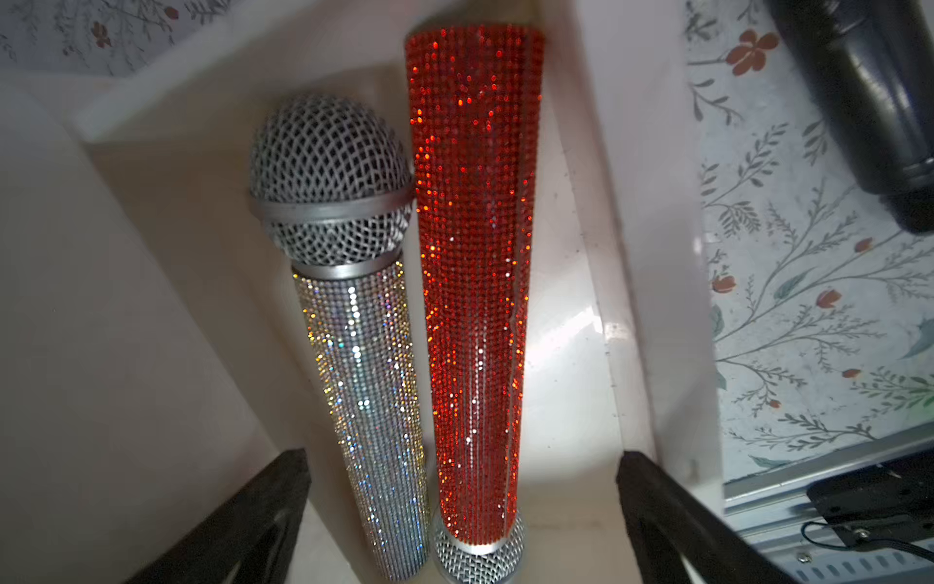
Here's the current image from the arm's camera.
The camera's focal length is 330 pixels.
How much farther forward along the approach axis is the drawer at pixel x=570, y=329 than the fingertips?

Around 6.9 centimeters

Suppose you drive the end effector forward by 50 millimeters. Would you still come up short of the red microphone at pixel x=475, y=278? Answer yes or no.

No

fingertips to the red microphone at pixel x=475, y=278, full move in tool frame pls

Right 0.3 centimeters, up 4.5 centimeters, forward 2.8 centimeters

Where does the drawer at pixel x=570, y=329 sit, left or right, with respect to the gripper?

Right

